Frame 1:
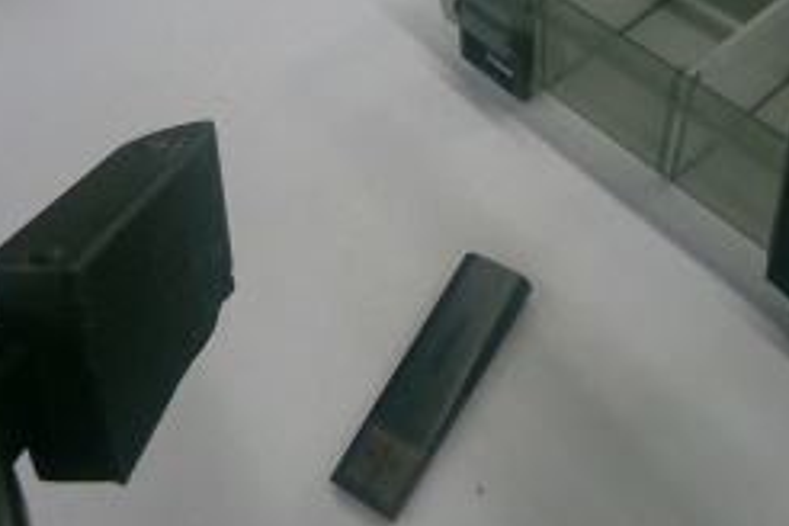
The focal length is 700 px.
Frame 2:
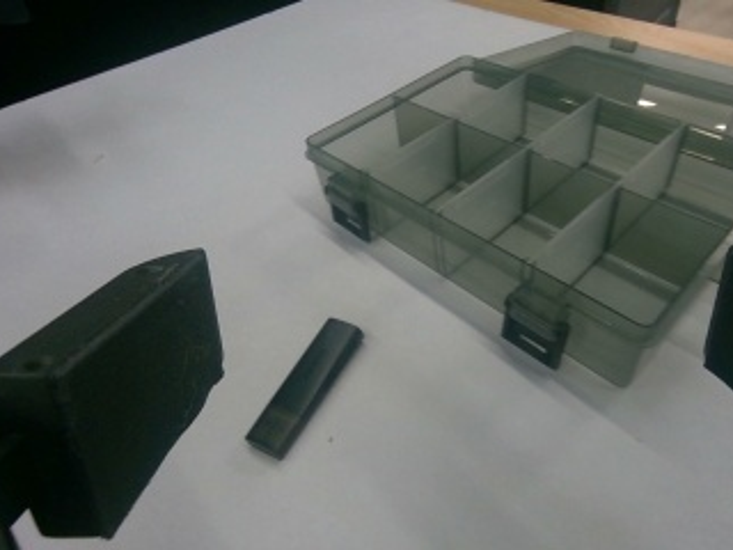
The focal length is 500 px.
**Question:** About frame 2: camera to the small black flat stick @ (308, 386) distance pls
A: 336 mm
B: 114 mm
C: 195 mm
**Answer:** C

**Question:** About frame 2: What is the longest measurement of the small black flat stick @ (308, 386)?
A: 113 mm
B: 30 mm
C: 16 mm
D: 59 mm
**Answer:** D

